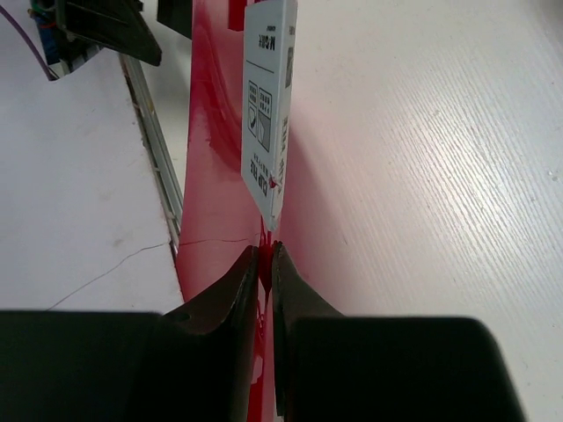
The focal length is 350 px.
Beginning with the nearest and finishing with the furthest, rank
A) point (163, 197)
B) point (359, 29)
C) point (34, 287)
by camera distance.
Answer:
point (359, 29) → point (163, 197) → point (34, 287)

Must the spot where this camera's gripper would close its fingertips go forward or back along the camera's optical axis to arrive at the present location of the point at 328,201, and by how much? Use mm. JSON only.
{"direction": "forward", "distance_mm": 190}

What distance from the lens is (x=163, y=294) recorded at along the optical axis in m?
0.40

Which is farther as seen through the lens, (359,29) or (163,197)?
(163,197)

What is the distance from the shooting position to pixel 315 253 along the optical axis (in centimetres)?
34.1

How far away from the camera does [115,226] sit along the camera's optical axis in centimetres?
43.2

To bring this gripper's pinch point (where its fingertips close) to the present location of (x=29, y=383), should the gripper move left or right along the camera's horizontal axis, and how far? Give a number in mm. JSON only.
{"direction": "left", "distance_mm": 16}

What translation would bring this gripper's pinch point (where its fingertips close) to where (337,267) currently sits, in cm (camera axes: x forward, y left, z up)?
(18.2, -6.0, -3.3)

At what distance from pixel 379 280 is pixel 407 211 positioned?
69 millimetres

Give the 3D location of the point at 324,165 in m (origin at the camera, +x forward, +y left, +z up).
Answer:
(0.344, -0.042, 0.050)

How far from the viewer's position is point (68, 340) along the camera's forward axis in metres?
0.03

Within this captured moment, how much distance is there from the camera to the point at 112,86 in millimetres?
454

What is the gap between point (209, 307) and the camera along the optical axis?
0.273 feet

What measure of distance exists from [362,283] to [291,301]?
0.818ft

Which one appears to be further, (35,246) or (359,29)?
(35,246)

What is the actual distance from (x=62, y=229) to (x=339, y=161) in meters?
0.39

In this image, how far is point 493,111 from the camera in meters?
0.29

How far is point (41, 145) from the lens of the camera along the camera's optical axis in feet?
1.63

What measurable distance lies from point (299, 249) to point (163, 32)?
326 millimetres

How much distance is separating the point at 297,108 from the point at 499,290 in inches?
9.86

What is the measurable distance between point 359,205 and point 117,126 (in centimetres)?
32.7

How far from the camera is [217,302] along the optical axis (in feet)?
0.28

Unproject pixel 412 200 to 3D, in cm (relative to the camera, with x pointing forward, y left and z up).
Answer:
(31.2, -11.8, 1.4)

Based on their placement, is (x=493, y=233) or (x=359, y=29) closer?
(x=493, y=233)

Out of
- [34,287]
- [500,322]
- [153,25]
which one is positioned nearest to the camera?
[500,322]

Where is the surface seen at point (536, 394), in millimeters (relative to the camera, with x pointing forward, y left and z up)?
(268, -200, -140)

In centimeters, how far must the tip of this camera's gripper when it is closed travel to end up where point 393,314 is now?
20.6
